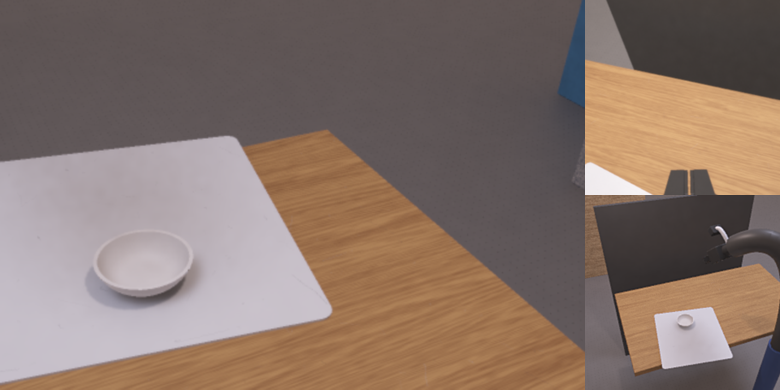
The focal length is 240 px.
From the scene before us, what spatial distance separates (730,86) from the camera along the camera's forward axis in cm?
80.6

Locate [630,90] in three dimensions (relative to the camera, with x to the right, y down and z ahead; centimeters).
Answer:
(-11.2, -1.6, 52.0)

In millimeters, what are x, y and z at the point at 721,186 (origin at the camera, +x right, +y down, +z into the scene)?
(66, 149, 397)

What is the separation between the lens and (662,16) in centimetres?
64.2

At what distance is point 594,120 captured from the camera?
48.6 centimetres

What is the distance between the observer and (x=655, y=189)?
40.3 cm

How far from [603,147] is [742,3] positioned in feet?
1.394

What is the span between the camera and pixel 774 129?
444 millimetres

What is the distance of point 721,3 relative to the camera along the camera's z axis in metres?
0.554

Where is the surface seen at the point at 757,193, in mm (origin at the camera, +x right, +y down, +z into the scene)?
(123, 157, 386)

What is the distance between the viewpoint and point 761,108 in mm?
469

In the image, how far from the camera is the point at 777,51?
2.025 ft

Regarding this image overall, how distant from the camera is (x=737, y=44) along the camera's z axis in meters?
0.641
